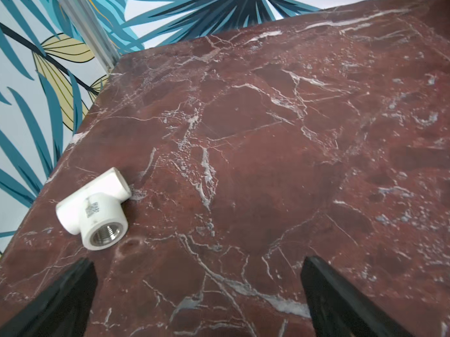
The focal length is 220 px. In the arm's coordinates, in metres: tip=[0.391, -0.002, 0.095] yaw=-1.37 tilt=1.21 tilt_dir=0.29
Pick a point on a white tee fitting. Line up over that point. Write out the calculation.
White tee fitting: pixel (94, 211)
Spot straight below the gripper: (226, 298)
Gap right in the picture ≈ -0.106 m
Gap up in the picture ≈ 0.058 m
Picture right, in the arm's axes = (cos(yaw), sin(yaw)) = (cos(-1.37), sin(-1.37)) = (0.199, -0.980)
Picture up, in the arm's axes = (-sin(yaw), cos(yaw)) = (0.980, 0.199)
Move = gap right * picture right + gap up * picture up = -0.106 * (0.199, -0.980) + 0.058 * (0.980, 0.199) = (0.036, 0.115) m
Goal = tip + move = (0.391, -0.002) + (0.036, 0.115) = (0.427, 0.113) m
Length of the move = sqrt(0.036^2 + 0.115^2) = 0.121 m
Lined up before the move (within 0.02 m)? 0.121 >= 0.02, so no
